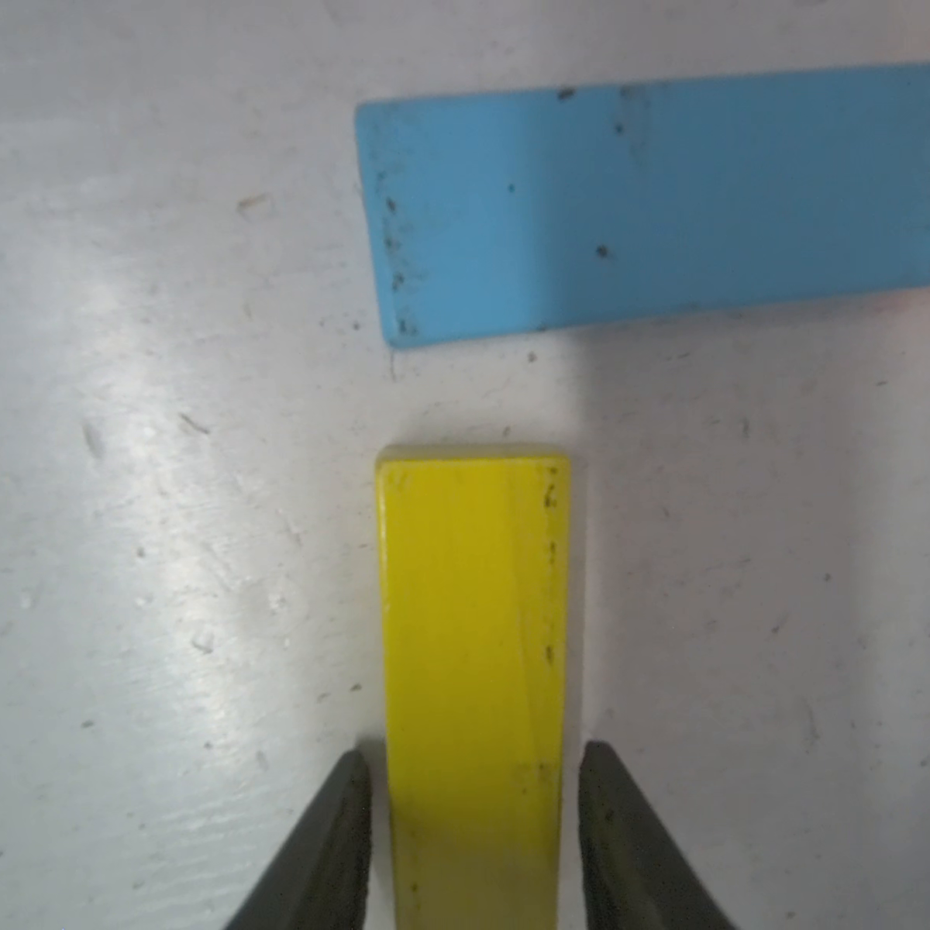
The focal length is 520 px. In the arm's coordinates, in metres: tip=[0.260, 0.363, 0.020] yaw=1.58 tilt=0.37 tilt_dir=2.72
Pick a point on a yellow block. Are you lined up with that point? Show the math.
Yellow block: pixel (477, 645)
Going straight down, the gripper lands at: (460, 783)
Offset right in the image ≈ -0.001 m
Offset up in the image ≈ 0.030 m
Image right, in the arm's axes = (cos(yaw), sin(yaw)) = (cos(1.58), sin(1.58)) = (-0.009, 1.000)
Image up, in the arm's axes = (-sin(yaw), cos(yaw)) = (-1.000, -0.009)
Move = offset right · image right + offset up · image up = -0.001 · (-0.009, 1.000) + 0.030 · (-1.000, -0.009) = (-0.030, -0.001) m
New position = tip + move = (0.260, 0.363) + (-0.030, -0.001) = (0.230, 0.362) m
Length of the move = √((-0.030)² + (-0.001)²) = 0.030 m
Lined up (within 0.02 m)? 0.030 ≥ 0.02, so no
